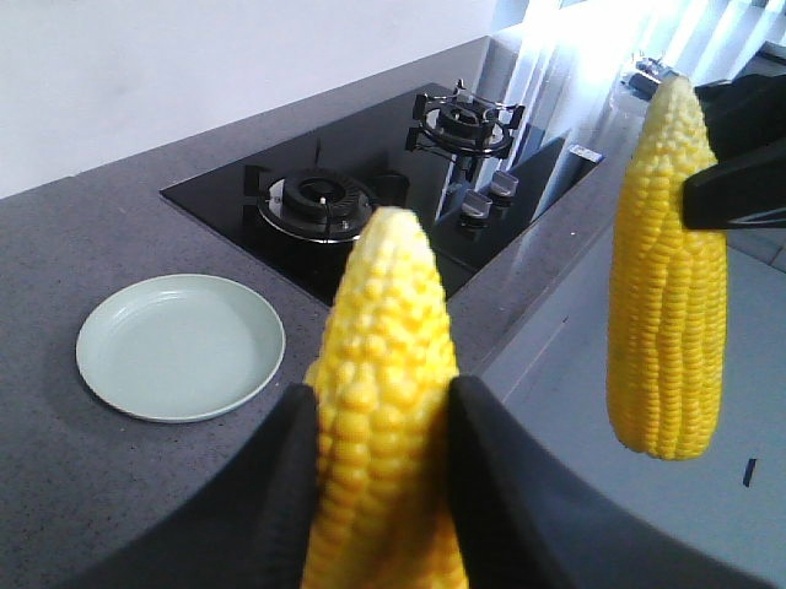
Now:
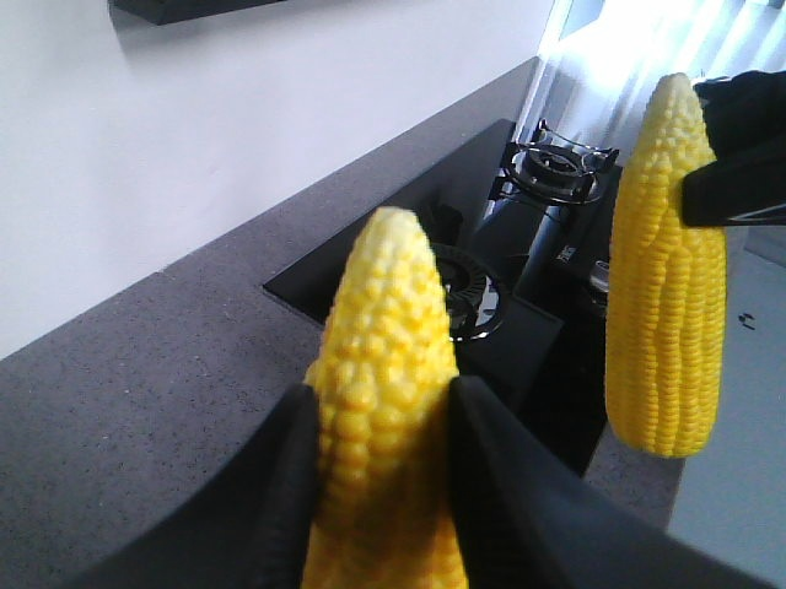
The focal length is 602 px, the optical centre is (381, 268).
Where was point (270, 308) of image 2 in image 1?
[160, 204]
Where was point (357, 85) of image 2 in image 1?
[271, 38]
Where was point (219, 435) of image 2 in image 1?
[87, 281]
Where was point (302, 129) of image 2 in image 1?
[213, 70]
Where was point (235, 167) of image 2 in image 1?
[143, 94]
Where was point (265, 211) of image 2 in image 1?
[182, 140]
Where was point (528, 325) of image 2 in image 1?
hidden
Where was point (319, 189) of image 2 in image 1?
[237, 127]
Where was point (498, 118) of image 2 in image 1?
[428, 82]
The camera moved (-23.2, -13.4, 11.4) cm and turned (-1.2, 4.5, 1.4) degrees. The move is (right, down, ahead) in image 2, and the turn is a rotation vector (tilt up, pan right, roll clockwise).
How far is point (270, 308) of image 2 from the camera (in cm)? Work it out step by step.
Same point in image 1: (160, 204)
Lens distortion: small
Corrected for the turn = (160, 204) rotated by (1.2, -4.5, -1.4) degrees = (102, 195)
Shift in x = 102 − 270 = -168 px
Pixels from centre = 102 − 381 = -279 px
Depth = (focal length × move right − pixels from centre × move ahead) ÷ shift = (602 × (-23.2) − (-279) × 11.4) ÷ (-168) = (-13966.4 − (-3180.6)) ÷ (-168) = -10785.8 ÷ (-168) = 64.2 cm
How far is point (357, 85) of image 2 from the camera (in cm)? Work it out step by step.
Same point in image 1: (271, 38)
Lens distortion: small
Corrected for the turn = (271, 38) rotated by (1.2, -4.5, -1.4) degrees = (214, 23)
Shift in x = 214 − 357 = -143 px
Pixels from centre = 214 − 381 = -167 px
Depth = (focal length × move right − pixels from centre × move ahead) ÷ shift = (602 × (-23.2) − (-167) × 11.4) ÷ (-143) = (-13966.4 − (-1903.8)) ÷ (-143) = -12062.6 ÷ (-143) = 84.4 cm
